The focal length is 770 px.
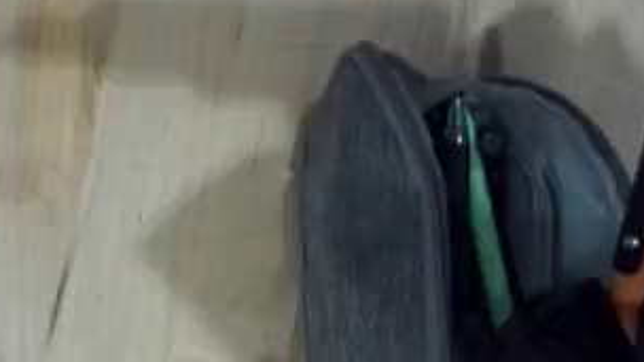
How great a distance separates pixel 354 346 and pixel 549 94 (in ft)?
0.362

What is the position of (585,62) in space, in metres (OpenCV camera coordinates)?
(0.115, -0.052, 0.329)

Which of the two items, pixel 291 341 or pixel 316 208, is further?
pixel 291 341

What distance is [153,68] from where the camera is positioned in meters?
0.316

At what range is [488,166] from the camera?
11.66 inches

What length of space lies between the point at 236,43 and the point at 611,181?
157 mm

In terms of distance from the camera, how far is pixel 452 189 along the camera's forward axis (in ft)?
0.951

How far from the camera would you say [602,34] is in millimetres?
329

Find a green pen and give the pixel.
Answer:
(479, 240)

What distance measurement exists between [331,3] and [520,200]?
0.110 metres

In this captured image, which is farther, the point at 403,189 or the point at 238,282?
the point at 238,282

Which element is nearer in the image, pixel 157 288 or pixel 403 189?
pixel 403 189

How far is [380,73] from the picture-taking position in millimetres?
253

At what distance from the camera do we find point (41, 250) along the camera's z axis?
312 millimetres

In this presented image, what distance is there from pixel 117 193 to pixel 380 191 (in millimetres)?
117

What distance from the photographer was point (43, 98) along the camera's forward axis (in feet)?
1.026

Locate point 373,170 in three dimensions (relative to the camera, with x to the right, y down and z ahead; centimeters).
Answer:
(1.7, -0.3, 25.1)

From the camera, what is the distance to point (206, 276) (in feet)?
1.038
